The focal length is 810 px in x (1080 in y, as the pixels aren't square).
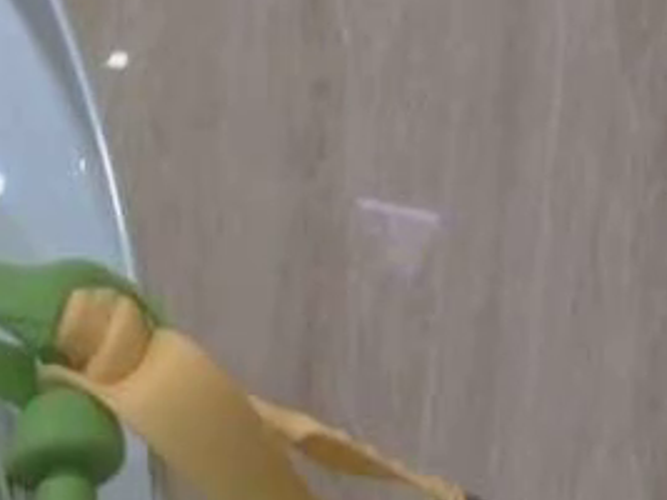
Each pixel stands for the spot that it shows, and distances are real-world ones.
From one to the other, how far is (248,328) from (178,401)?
32.8cm

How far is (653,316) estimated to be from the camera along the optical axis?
0.49 m

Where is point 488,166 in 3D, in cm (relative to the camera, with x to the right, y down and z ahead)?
(9.6, -3.9, 49.2)

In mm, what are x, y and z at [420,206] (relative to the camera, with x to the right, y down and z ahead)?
(54, -20, 493)

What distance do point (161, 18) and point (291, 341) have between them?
16.1 cm

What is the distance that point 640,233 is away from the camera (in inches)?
19.27

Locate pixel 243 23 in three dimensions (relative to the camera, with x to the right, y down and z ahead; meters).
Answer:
(-0.052, -0.101, 0.493)

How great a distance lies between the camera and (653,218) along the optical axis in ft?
1.60

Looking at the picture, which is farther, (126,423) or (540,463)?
(540,463)

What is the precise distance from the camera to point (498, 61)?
49.1cm

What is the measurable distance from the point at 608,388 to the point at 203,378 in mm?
379

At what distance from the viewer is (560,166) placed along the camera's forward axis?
491 mm

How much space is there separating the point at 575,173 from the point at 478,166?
0.06 meters

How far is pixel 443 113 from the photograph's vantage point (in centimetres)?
49.2

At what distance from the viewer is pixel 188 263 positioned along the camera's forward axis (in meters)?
0.49

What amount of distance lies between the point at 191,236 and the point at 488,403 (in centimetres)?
19.5

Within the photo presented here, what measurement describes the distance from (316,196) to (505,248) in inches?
4.67

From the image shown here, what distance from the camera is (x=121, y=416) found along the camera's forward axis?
0.16 meters

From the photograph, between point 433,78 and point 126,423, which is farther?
point 433,78

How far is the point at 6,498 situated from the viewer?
16.3 centimetres

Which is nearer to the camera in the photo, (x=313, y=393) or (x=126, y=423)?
(x=126, y=423)
